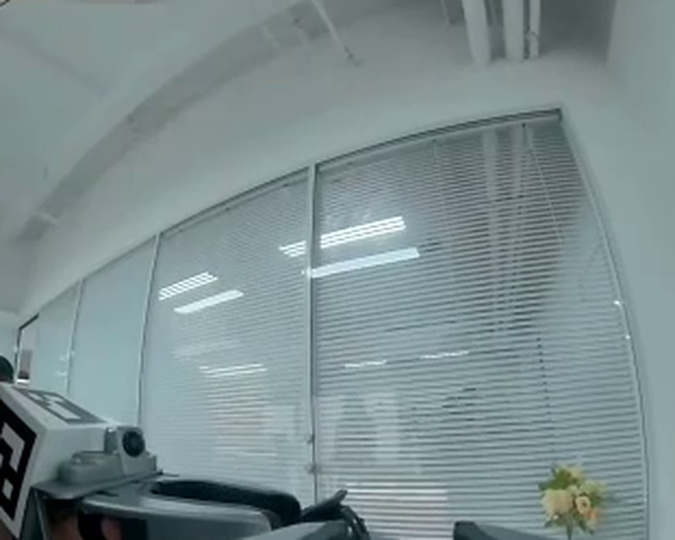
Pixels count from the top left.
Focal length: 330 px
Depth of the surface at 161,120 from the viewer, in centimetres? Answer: 269.5 cm
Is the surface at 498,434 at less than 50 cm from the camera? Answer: No
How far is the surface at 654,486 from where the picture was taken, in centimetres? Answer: 52.1 cm
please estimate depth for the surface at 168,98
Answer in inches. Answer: 99.5 in
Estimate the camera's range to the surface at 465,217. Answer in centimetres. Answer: 117.1 cm
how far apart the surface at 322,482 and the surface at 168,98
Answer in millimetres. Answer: 2890 mm
